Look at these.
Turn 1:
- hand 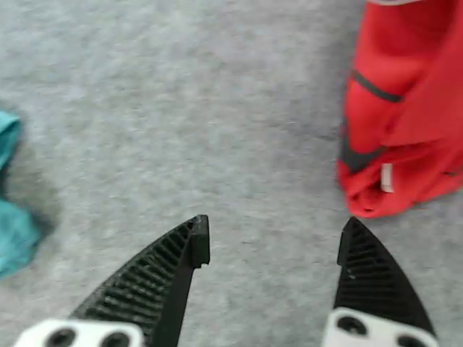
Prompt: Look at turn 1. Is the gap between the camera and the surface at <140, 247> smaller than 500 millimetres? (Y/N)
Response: Y.

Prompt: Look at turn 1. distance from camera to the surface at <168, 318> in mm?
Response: 88

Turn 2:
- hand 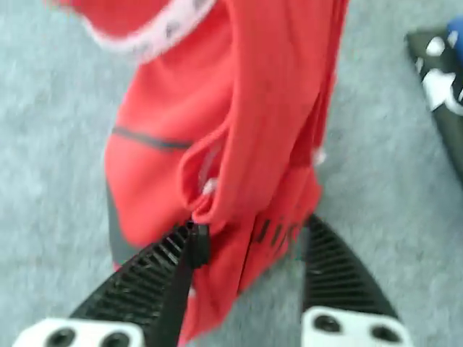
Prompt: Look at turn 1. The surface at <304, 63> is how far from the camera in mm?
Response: 221

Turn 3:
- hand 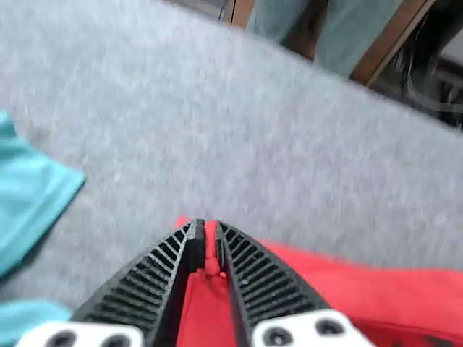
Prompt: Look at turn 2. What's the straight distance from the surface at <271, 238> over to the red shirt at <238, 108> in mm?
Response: 88

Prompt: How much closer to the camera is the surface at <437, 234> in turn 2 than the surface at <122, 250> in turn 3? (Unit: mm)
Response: 36

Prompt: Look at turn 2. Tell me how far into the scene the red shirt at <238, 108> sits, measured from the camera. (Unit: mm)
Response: 80

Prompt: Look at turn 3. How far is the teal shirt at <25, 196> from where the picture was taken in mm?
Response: 227

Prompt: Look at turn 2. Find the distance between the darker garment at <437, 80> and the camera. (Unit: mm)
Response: 210

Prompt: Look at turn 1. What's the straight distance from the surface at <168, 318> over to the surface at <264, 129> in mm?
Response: 155

